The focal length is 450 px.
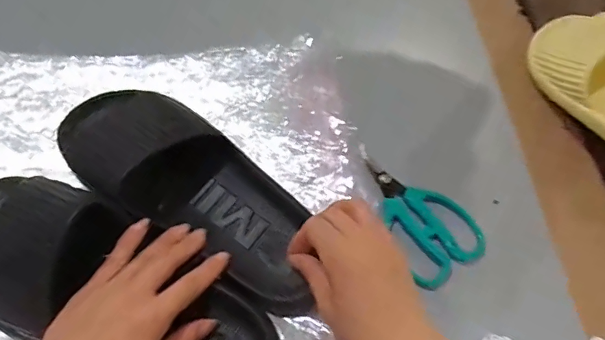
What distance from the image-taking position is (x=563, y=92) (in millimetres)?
452

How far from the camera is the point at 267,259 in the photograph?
0.366 m

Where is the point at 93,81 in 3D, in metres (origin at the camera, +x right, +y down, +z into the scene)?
(-0.211, -0.090, 0.454)

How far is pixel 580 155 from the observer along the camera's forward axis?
468mm

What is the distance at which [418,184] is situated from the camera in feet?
1.399

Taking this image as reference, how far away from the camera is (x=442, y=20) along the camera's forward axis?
1.814 feet

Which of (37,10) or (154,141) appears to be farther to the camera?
(37,10)

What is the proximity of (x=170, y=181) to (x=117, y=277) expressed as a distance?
0.275 feet

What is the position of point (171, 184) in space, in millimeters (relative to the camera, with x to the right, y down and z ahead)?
(-106, 12, 363)

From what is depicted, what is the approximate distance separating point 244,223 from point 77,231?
0.420 feet

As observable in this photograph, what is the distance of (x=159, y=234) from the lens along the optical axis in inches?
14.00

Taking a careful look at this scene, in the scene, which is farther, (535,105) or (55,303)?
(535,105)

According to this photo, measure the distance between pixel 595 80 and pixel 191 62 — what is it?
15.97 inches

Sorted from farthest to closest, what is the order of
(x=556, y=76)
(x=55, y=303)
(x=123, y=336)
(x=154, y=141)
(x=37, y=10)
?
(x=37, y=10) → (x=556, y=76) → (x=154, y=141) → (x=55, y=303) → (x=123, y=336)

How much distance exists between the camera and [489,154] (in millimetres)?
454

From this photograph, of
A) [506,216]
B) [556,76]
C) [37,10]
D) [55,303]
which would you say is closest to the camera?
[55,303]

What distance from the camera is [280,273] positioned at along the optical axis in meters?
0.359

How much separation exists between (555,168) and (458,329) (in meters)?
0.216

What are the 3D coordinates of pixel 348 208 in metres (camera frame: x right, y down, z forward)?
(0.035, 0.029, 0.340)

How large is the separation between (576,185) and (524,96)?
0.391 ft

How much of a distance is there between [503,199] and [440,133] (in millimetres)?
92

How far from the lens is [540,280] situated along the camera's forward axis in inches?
15.62
